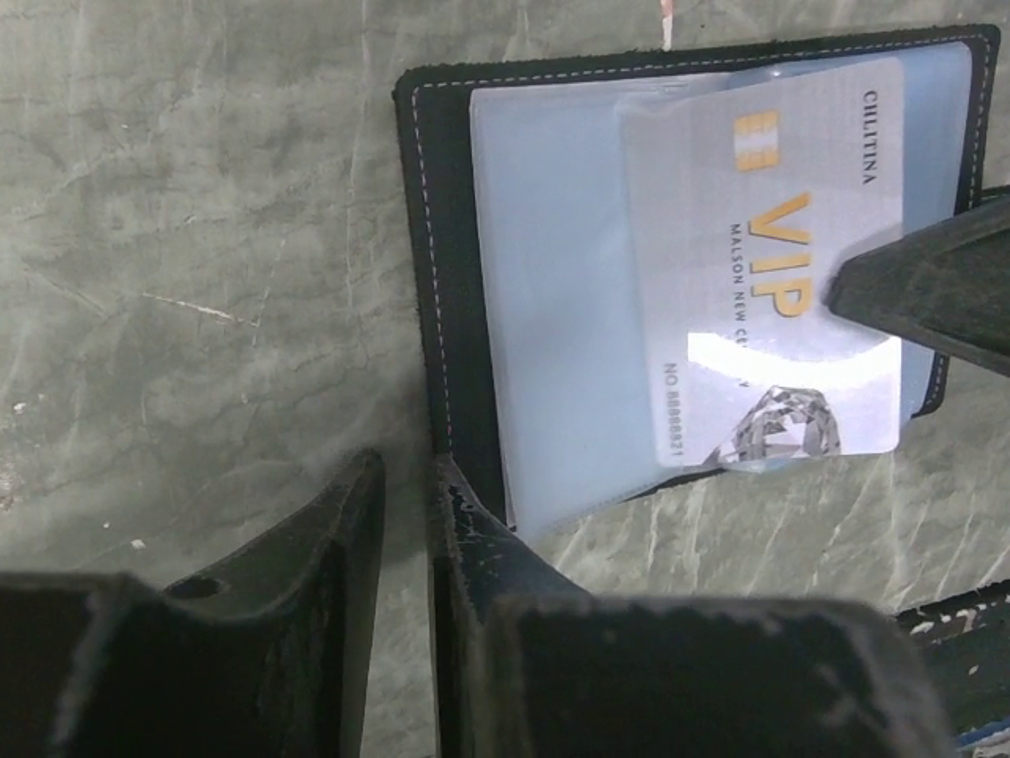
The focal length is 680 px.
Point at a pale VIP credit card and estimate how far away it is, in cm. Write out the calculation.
Position in the image: (766, 161)
Edges: (761, 86), (792, 457)
Apparent size = sqrt((792 - 761)^2 + (457 - 86)^2) = 372 px
Actual size ≈ 8.6 cm
Distance from the camera = focal length * actual size / apparent size = 680 * 8.6 / 372 = 15.7 cm
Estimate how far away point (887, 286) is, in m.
0.139
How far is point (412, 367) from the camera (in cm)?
14.9
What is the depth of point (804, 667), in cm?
3.2
